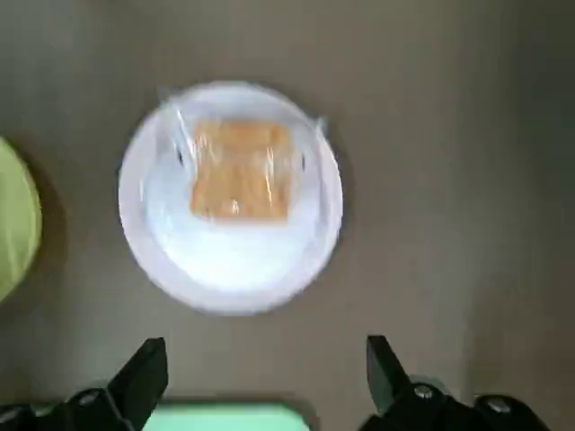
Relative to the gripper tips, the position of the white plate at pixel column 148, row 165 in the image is higher.
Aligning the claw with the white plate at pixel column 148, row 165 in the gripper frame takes 112 millimetres left and 82 millimetres up.
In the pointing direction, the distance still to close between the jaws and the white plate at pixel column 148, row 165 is 151 millimetres.
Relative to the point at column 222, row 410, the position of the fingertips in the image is higher.
